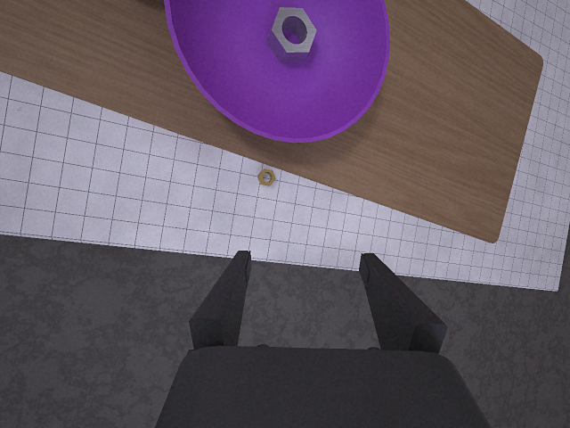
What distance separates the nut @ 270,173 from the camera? 8.9 in, roughly.
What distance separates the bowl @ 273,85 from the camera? 8.7 in, roughly.
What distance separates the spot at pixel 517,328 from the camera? 58.8 in, roughly.
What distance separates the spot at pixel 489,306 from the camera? 55.8 in, roughly.
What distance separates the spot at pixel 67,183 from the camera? 7.4 in, roughly.
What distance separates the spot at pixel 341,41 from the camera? 8.9 in, roughly.
